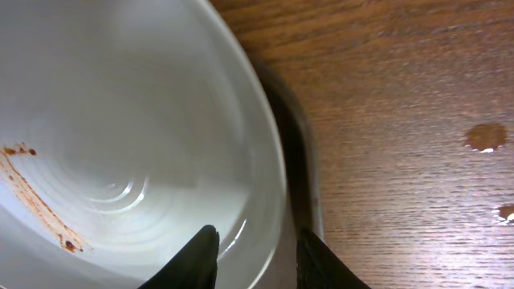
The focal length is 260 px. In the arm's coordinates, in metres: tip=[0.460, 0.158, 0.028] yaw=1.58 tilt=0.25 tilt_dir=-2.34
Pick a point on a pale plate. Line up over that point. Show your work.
Pale plate: at (121, 136)
Where the gripper would land: (265, 204)
Offset right in the image ≈ -0.074 m
Offset up in the image ≈ 0.028 m
Image right, in the arm's axes = (cos(yaw), sin(yaw)) = (cos(1.58), sin(1.58)) = (-0.009, 1.000)
Image up, in the arm's axes = (-sin(yaw), cos(yaw)) = (-1.000, -0.009)
Move = offset right × image right + offset up × image up = -0.074 × (-0.009, 1.000) + 0.028 × (-1.000, -0.009) = (-0.027, -0.074) m
New position = tip + move = (0.460, 0.158) + (-0.027, -0.074) = (0.433, 0.084) m
Length of the move = √((-0.027)² + (-0.074)²) = 0.079 m
Lined up before moving (within 0.02 m)? 0.079 ≥ 0.02, so no
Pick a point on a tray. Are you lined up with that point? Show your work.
Tray: at (301, 185)
Where the gripper would land: (265, 204)
Offset right in the image ≈ 0.016 m
Offset up in the image ≈ 0.011 m
Image right, in the arm's axes = (cos(yaw), sin(yaw)) = (cos(1.58), sin(1.58)) = (-0.009, 1.000)
Image up, in the arm's axes = (-sin(yaw), cos(yaw)) = (-1.000, -0.009)
Move = offset right × image right + offset up × image up = 0.016 × (-0.009, 1.000) + 0.011 × (-1.000, -0.009) = (-0.011, 0.016) m
New position = tip + move = (0.460, 0.158) + (-0.011, 0.016) = (0.449, 0.174) m
Length of the move = √((-0.011)² + 0.016²) = 0.019 m
Lined up (within 0.02 m)? 0.019 < 0.02, so yes
